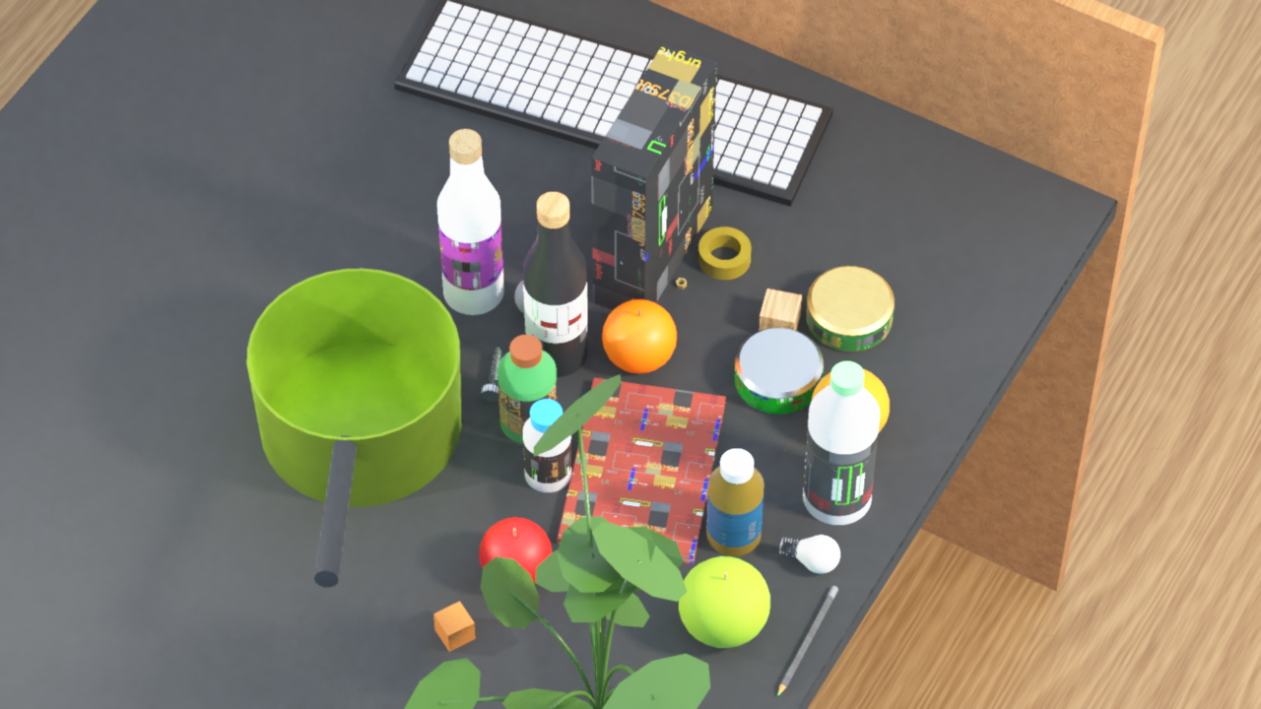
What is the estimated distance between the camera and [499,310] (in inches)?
137.52

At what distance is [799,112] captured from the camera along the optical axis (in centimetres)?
362.3

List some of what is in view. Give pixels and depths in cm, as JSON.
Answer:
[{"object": "bottle", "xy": [523, 383], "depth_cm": 332.8}]

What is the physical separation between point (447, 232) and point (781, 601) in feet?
1.58

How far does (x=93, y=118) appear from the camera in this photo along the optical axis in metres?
3.64

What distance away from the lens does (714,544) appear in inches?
130.71

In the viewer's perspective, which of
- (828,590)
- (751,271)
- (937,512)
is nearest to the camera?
(828,590)

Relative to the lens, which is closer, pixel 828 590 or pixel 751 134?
pixel 828 590

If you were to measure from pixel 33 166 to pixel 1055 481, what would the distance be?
1204mm

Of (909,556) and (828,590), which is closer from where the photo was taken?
(828,590)

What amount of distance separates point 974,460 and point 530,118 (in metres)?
0.75

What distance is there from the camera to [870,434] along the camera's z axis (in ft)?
10.63

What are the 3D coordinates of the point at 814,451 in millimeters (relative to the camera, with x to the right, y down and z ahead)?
(170, 90, 3270)

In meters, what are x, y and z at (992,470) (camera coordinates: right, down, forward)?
(0.414, 0.132, 4.044)

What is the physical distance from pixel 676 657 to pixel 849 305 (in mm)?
623

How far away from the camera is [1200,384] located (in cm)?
433.7

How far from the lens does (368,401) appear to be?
342.3 centimetres

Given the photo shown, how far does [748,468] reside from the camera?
3238mm
